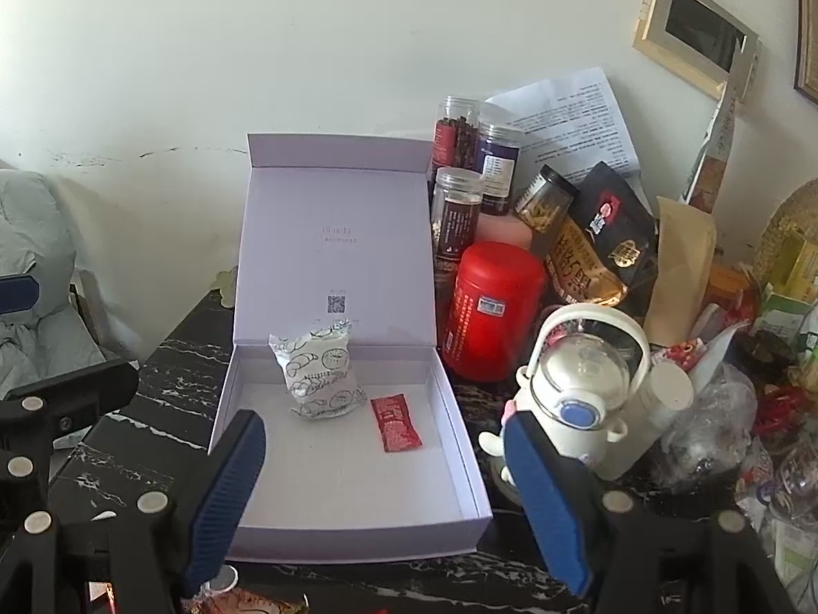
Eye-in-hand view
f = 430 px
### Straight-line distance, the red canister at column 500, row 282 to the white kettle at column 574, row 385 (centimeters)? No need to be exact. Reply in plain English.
Taking depth into account, the red canister at column 500, row 282 and the white kettle at column 574, row 385 are 18 cm apart.

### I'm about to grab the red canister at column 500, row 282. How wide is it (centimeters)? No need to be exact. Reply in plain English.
The real width of the red canister at column 500, row 282 is roughly 9 cm.

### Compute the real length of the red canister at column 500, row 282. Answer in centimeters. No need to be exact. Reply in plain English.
The estimate for the length of the red canister at column 500, row 282 is 17 cm.

